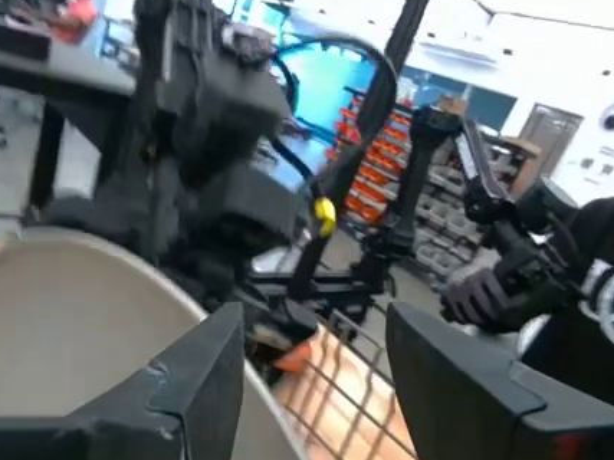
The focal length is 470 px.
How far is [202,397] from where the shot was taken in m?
0.065

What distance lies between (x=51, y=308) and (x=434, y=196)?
11.941 ft

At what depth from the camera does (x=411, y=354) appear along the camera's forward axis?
0.090 meters

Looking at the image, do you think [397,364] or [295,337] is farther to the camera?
[295,337]

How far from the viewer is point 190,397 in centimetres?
6.2

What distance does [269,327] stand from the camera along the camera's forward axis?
13.16 inches

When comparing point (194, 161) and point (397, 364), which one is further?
point (194, 161)

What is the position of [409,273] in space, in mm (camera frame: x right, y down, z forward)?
(786, 345, 3695)

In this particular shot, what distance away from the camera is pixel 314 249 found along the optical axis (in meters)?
0.838

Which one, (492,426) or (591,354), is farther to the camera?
(591,354)

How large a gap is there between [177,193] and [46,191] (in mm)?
1345

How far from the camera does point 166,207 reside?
284mm

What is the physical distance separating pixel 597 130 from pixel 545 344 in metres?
2.149

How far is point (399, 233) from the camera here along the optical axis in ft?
3.253

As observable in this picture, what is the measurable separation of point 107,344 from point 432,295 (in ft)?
11.384

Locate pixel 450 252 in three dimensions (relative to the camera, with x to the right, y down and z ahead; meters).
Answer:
(1.067, 0.170, 3.574)

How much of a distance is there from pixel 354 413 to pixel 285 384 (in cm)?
10.0

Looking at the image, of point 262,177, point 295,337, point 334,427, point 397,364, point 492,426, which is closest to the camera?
point 492,426

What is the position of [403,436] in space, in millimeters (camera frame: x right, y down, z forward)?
(126, 274, 618)

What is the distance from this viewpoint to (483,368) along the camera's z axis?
73 mm

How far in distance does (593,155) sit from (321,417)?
8.639ft

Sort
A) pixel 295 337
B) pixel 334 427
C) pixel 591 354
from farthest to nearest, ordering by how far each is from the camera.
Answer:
1. pixel 591 354
2. pixel 334 427
3. pixel 295 337

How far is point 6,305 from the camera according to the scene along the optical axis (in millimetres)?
172
